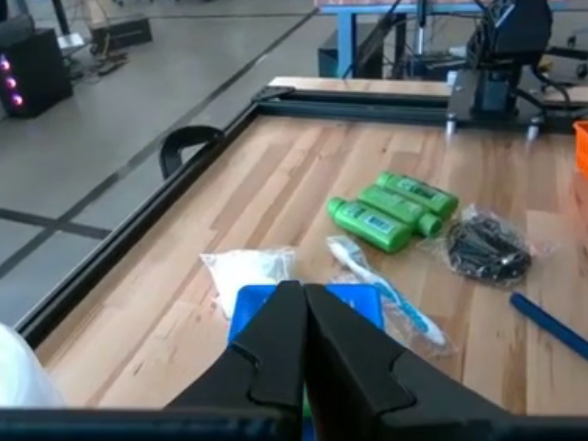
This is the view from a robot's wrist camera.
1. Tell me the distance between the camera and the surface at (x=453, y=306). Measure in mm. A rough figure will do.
Approx. 467 mm
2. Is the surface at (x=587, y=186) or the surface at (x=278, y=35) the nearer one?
The surface at (x=587, y=186)
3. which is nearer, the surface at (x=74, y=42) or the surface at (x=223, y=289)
The surface at (x=223, y=289)
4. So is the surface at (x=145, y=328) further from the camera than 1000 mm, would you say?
Nope
